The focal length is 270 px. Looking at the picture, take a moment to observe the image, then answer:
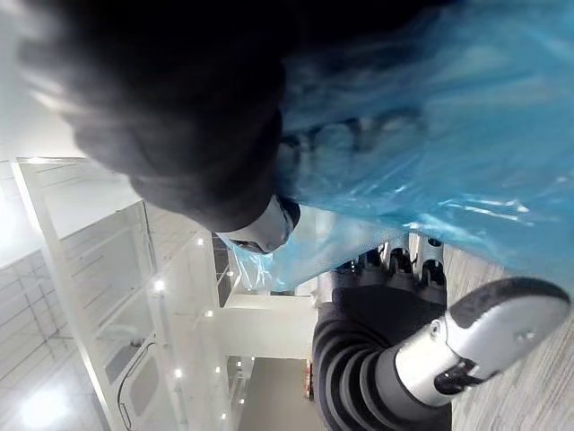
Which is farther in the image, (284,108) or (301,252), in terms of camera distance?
(301,252)

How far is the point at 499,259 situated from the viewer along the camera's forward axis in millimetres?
134

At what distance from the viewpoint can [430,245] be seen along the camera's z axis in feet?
0.68

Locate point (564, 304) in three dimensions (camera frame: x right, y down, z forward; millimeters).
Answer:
(93, 26, 86)

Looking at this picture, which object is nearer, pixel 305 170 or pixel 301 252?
pixel 305 170

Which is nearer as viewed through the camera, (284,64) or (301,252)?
(284,64)

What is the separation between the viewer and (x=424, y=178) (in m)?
0.11

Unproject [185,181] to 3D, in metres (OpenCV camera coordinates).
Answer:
(-0.021, -0.009, 0.059)

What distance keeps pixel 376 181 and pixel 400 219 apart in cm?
2.4

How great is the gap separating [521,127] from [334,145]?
0.06m

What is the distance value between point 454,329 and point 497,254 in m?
0.04

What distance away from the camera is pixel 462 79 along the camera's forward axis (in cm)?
7.9

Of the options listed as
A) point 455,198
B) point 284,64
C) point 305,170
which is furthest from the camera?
point 455,198

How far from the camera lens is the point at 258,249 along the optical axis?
93 mm

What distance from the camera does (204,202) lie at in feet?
0.22

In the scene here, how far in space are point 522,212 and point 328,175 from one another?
8.1cm

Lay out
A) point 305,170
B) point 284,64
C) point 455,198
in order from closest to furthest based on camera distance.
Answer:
1. point 284,64
2. point 305,170
3. point 455,198

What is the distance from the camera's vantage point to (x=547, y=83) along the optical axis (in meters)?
0.08

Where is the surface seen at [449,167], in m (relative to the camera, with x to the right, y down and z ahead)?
(0.063, -0.021, 0.100)

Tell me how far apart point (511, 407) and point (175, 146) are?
138.7 centimetres

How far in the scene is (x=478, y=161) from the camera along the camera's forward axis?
96 millimetres

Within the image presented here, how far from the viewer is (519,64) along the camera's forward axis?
0.08 meters

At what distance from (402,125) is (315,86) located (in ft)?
0.12
